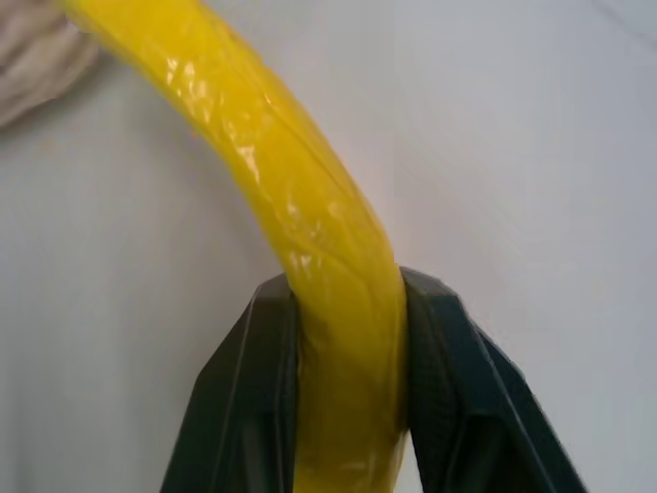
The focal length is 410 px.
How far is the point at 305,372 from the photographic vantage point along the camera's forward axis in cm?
7.3

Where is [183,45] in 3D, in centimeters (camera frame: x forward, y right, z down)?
(7.3, -2.5, -3.6)

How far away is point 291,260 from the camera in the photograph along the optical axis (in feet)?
0.232

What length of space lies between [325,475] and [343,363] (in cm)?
2.5

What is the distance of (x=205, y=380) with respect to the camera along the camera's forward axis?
0.201 ft

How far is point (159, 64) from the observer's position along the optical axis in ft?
0.244

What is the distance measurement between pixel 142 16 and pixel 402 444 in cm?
9.4

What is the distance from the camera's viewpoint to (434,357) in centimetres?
6.3

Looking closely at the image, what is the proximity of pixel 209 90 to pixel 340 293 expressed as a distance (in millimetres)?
43

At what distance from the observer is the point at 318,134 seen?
3.00 inches

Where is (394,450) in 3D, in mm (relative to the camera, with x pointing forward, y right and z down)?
(76, 14, 40)

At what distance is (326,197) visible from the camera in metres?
0.070

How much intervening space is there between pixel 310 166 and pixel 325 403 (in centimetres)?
4.2

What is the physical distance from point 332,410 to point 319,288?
0.023 meters

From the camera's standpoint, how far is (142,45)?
7.5 centimetres

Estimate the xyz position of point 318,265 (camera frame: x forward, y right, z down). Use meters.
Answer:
(0.070, 0.000, 0.004)

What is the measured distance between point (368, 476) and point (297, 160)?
62 mm

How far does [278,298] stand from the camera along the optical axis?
2.82 inches
